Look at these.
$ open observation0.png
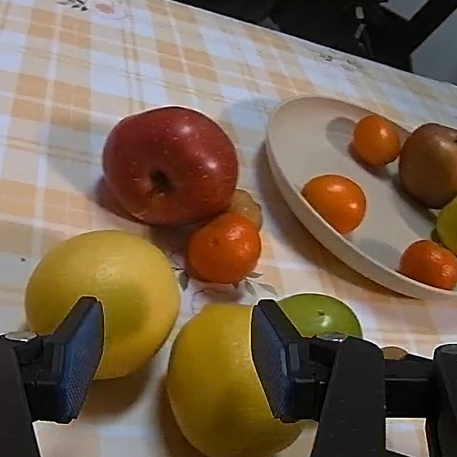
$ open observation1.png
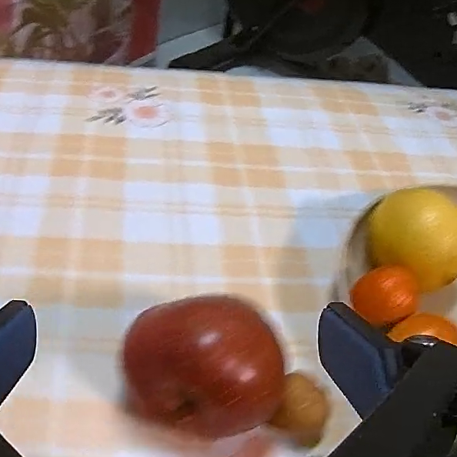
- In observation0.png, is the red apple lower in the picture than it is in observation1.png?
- no
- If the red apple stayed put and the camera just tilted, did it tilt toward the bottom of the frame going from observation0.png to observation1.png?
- no
